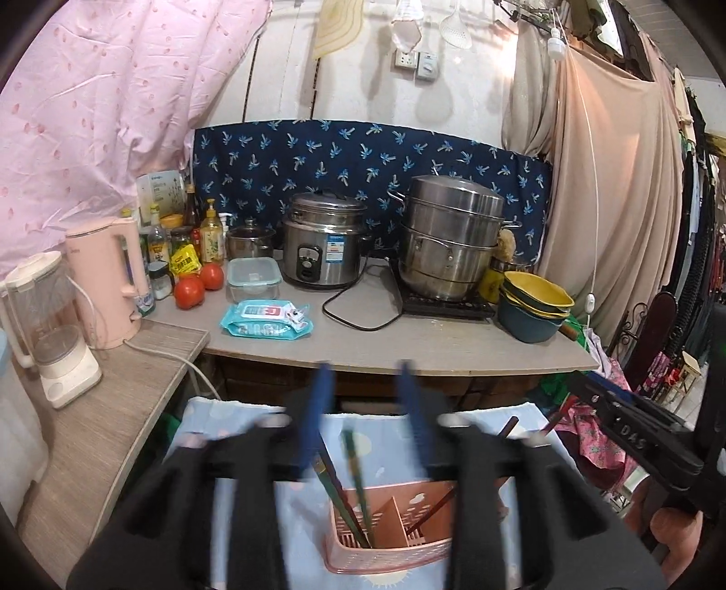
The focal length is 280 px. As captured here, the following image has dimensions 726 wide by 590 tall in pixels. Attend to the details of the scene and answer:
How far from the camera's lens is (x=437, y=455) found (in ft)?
0.22

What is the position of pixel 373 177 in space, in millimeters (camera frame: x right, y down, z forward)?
(33, -417, 933)

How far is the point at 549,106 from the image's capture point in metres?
0.74

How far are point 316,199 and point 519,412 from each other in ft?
2.37

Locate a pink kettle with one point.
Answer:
(109, 277)

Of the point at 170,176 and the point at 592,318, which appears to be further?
the point at 592,318

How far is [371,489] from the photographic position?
201mm

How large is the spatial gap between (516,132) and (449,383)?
3.382 feet

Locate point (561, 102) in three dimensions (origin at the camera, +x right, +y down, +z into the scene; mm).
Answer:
(783, -757, 691)

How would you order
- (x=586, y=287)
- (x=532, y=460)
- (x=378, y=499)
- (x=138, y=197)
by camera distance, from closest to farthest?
(x=532, y=460), (x=378, y=499), (x=138, y=197), (x=586, y=287)

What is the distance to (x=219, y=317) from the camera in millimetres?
608

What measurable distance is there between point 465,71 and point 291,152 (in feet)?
2.68

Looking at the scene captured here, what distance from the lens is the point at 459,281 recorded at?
72.5 cm

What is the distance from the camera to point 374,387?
687 millimetres

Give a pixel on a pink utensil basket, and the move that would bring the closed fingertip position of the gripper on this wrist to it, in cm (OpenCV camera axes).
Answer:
[390,531], offset (2.7, 20.2, 7.2)

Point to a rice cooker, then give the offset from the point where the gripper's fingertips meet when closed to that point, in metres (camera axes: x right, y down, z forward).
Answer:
(322,245), offset (-0.110, -0.166, 0.609)

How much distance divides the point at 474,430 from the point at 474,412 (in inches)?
19.10

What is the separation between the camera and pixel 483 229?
2.186 feet

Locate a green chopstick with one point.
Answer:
[359,481]

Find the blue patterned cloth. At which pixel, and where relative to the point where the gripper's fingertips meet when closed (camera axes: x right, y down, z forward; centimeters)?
(218,422), offset (-23.1, 17.0, 23.7)

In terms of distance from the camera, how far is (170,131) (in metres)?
0.66

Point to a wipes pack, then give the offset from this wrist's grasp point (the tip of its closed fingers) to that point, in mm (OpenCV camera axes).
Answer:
[266,320], offset (-207, 21, 435)

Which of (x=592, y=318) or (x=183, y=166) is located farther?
(x=592, y=318)
